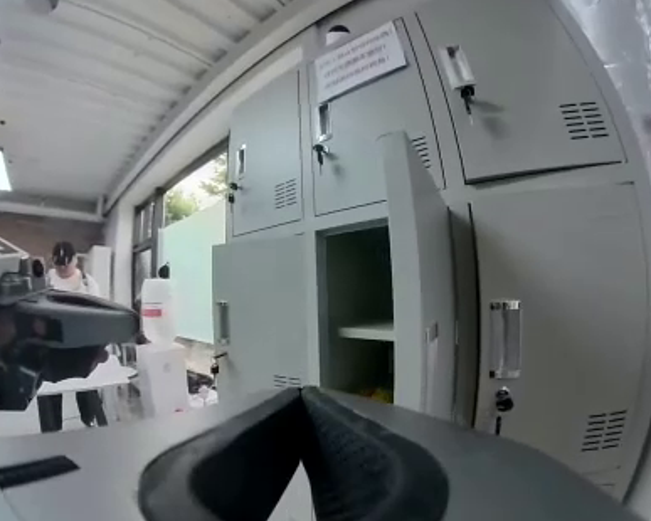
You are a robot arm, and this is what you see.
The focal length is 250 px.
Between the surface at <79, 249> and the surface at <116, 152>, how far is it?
2.30 m

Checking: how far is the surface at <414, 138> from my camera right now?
0.42 m

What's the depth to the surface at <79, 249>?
3.34 m

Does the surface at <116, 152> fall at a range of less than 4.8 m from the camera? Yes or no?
Yes

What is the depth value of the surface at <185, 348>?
1.68 m

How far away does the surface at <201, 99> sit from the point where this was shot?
1.69 m

